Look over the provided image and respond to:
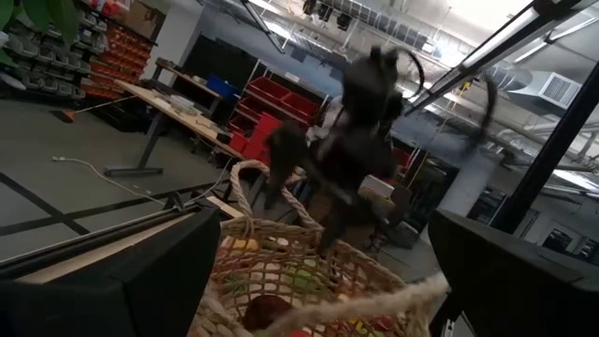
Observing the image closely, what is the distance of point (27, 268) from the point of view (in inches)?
17.21

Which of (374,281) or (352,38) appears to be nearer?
(374,281)

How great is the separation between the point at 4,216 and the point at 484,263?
91.86 inches

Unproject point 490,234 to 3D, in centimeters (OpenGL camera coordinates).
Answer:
(5.1, -1.7, -8.1)

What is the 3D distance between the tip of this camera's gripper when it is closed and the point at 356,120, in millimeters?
292

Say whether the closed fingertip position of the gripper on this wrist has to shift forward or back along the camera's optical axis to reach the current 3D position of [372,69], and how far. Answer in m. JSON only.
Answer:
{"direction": "forward", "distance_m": 0.247}

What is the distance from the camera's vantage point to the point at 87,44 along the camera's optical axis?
341.3 centimetres

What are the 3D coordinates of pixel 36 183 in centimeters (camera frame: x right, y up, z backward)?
(-181.9, -7.7, -205.0)

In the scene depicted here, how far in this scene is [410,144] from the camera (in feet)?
14.940

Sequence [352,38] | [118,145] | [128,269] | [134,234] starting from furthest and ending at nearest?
[352,38] > [118,145] > [134,234] > [128,269]

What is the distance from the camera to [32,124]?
2.774 m

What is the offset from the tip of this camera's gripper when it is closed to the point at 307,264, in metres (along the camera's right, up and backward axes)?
(-0.002, -0.118, -0.338)

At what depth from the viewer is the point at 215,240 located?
102 mm

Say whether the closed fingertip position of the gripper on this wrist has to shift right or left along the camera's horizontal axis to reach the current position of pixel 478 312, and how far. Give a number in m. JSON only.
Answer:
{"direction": "right", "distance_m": 0.038}

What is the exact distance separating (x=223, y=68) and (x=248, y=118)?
1.475m

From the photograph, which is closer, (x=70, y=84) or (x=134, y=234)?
(x=134, y=234)

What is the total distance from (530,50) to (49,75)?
16.987 feet

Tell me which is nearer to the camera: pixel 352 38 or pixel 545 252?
pixel 545 252

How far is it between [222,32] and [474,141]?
435.9 cm

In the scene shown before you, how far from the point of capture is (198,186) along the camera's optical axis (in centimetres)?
339.1

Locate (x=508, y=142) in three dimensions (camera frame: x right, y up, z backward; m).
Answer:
(3.046, 0.428, -4.424)

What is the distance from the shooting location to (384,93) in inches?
13.60

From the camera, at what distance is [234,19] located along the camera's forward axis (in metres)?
4.907

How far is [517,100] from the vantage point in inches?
140.75

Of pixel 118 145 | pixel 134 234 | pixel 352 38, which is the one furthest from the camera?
pixel 352 38

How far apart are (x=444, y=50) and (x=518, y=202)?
3.355 metres

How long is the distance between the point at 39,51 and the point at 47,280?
12.516 feet
